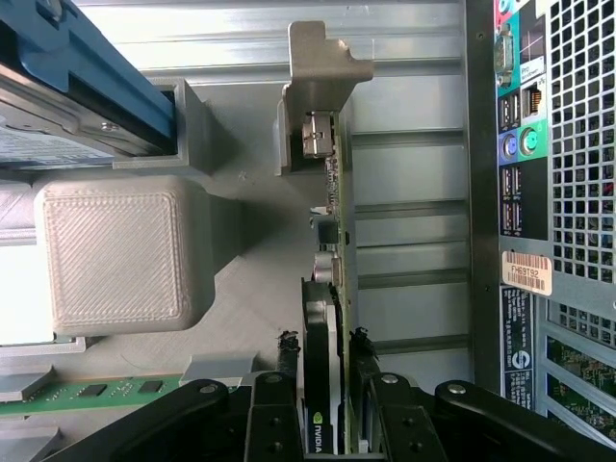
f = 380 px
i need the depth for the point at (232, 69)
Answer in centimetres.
20.7 centimeters or so.
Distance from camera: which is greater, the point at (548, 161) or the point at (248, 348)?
The point at (248, 348) is deeper.
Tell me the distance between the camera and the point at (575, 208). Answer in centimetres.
14.9 centimeters, roughly.
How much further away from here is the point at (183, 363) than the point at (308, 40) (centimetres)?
Around 12.5 centimeters deeper.
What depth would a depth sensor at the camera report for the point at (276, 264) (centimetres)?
Roughly 21.0 centimeters.
